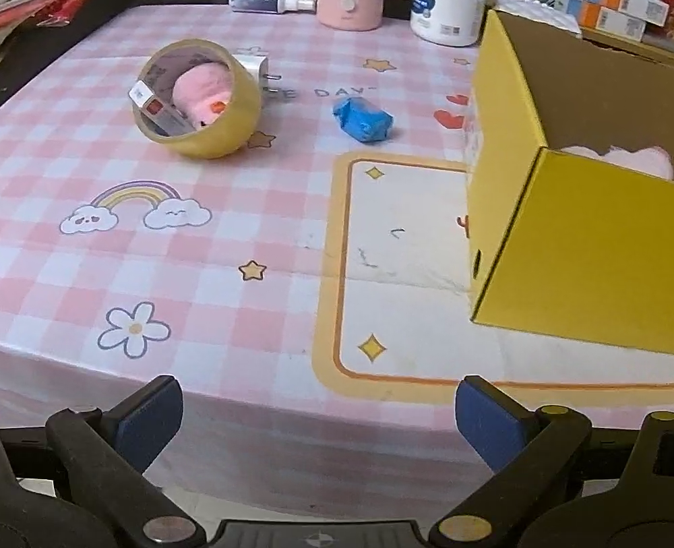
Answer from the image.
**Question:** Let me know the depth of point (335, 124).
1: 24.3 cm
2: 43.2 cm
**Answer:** 2

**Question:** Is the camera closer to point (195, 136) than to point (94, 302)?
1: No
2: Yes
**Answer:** 1

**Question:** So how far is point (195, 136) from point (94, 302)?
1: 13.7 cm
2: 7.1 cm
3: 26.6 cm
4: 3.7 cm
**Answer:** 1

